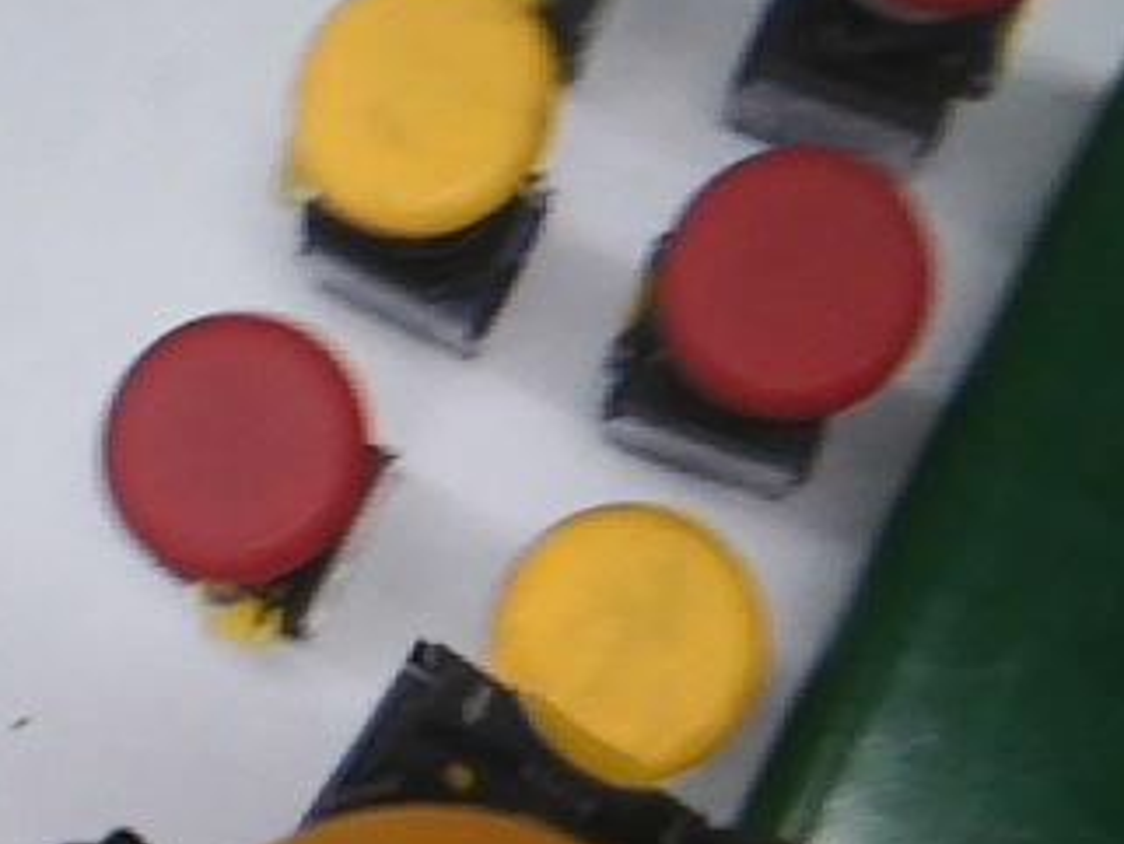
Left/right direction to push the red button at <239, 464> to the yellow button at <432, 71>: right.
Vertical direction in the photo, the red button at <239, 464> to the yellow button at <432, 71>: up.
